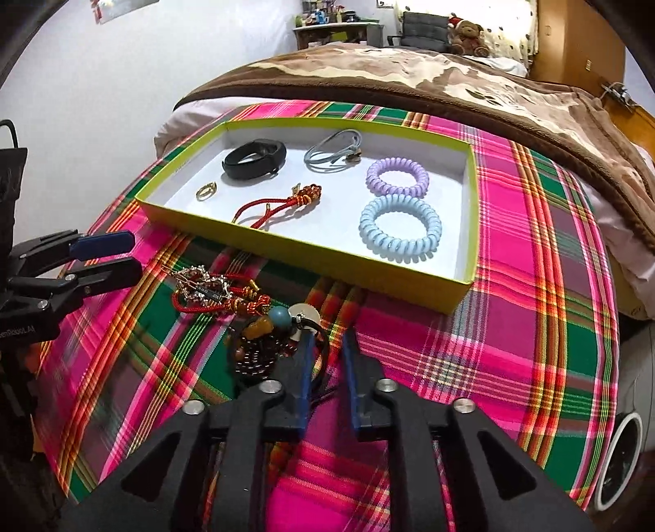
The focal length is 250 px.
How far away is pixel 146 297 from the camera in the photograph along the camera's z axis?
158 mm

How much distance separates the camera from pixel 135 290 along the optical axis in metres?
0.163

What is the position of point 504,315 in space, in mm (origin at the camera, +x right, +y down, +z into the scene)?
(106, 24, 121)

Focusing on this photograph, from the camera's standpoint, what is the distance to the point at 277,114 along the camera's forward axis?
0.314m

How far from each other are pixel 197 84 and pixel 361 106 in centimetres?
155.0

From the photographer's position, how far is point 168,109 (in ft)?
3.399

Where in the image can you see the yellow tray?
[311, 256]

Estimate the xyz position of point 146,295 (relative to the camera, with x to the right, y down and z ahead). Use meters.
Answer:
(-0.138, 0.016, 0.159)

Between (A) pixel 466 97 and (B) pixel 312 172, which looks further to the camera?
(A) pixel 466 97

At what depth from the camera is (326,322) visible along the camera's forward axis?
134mm

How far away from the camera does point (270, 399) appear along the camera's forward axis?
0.071 metres

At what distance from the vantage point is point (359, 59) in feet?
2.394

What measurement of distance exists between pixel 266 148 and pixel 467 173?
7.37 inches

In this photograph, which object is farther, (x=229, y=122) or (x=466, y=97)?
(x=466, y=97)

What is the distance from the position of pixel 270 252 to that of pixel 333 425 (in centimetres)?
10.4

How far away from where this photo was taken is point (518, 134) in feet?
0.951

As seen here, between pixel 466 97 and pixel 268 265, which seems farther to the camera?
pixel 466 97

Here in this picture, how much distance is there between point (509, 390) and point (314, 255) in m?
0.131
